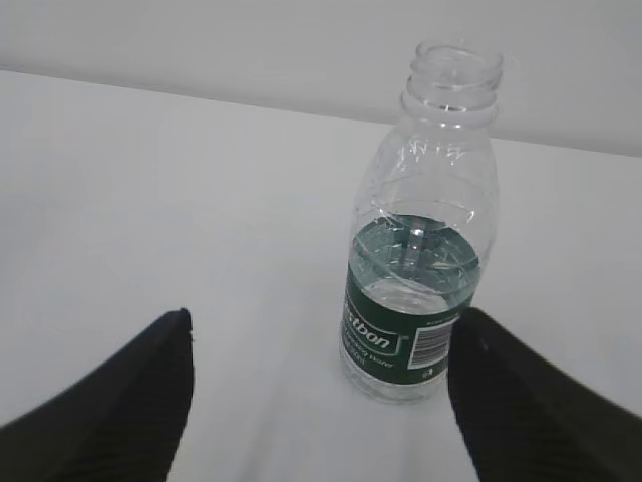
Input: Guess how far the bottle near column 416, row 290 is from the lens. Use cm. Reply in plain English.
Output: From the look of it, the bottle near column 416, row 290 is 19.6 centimetres from the camera.
Input: Guess how far point column 45, row 87 is from the lens. Use cm. Reply in plain English.
Output: From the look of it, point column 45, row 87 is 50.8 centimetres from the camera.
Input: Guess how far point column 604, row 386 is from the lens. Use cm. Reply in plain English.
Output: From the look of it, point column 604, row 386 is 26.2 centimetres from the camera.
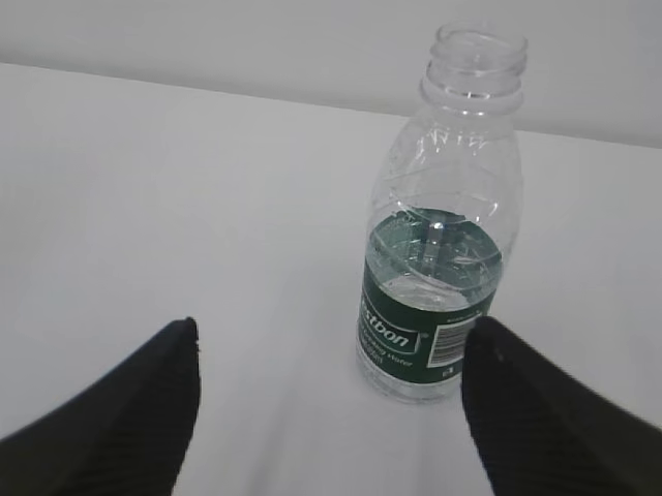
Input: Guess how far point column 539, row 450 is from the lens. Use cm. Reply in plain English.
Output: From the look of it, point column 539, row 450 is 8.1 centimetres from the camera.
Input: Guess how far point column 579, row 453 is from the lens. Use cm. Reply in plain English.
Output: From the look of it, point column 579, row 453 is 7.1 centimetres from the camera.
Input: Guess how far point column 269, row 138 is from the lens. Use cm. Reply in plain English.
Output: From the look of it, point column 269, row 138 is 43.5 centimetres from the camera.
